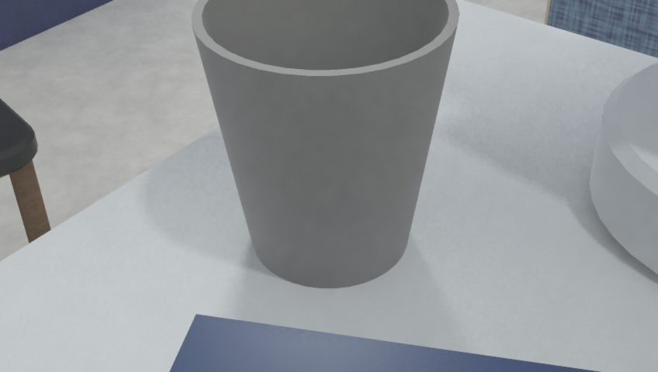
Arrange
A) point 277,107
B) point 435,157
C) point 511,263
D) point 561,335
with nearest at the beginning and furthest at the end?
point 277,107 → point 561,335 → point 511,263 → point 435,157

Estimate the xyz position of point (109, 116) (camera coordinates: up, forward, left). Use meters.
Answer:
(0.146, 1.856, 0.462)

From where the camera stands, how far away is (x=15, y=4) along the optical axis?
6.826 ft

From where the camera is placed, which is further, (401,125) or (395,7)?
(395,7)

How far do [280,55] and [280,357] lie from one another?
12.6 cm

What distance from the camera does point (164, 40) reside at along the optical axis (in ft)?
6.981

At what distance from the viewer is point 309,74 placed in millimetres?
224

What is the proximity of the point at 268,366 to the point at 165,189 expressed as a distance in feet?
0.475

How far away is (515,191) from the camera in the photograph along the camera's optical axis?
12.72 inches

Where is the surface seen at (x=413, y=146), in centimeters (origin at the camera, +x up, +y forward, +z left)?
(1.2, 25.5, -2.5)

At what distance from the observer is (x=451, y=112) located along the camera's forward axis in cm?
36.7

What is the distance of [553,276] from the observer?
0.939 feet

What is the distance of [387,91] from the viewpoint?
23.2 cm

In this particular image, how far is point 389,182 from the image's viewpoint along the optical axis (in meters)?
0.257

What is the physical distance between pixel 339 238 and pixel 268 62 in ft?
0.217

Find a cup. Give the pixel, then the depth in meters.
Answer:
(327,128), 0.236 meters

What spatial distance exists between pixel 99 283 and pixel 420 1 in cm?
13.7

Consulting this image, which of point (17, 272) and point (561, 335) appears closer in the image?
point (561, 335)
